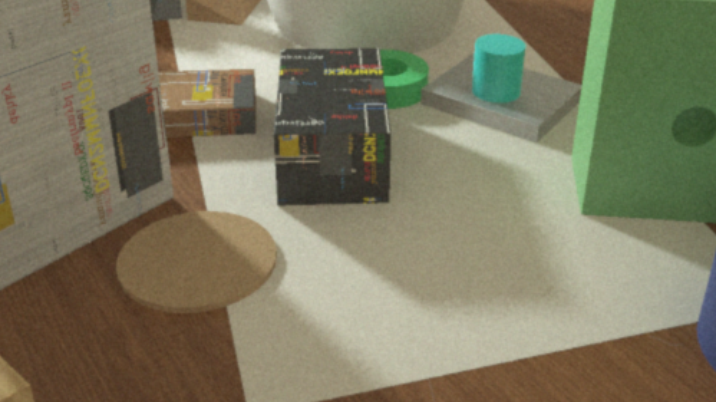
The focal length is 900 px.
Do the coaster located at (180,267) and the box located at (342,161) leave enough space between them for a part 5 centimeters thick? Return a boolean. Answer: False
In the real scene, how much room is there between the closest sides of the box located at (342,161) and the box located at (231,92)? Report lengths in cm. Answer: 2 centimeters
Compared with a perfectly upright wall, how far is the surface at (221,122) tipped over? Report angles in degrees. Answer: 0 deg
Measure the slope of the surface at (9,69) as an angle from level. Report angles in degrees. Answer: 90 deg
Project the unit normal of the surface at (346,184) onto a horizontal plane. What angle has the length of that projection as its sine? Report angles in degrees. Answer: 90 deg
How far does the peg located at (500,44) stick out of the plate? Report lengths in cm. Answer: 4 centimeters
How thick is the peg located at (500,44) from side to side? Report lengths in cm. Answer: 4 centimeters
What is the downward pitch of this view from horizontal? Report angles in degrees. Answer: 34 deg
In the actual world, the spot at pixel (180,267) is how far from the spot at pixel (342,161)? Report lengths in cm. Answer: 11 centimeters
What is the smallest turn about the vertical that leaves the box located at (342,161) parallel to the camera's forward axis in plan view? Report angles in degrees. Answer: 2 deg
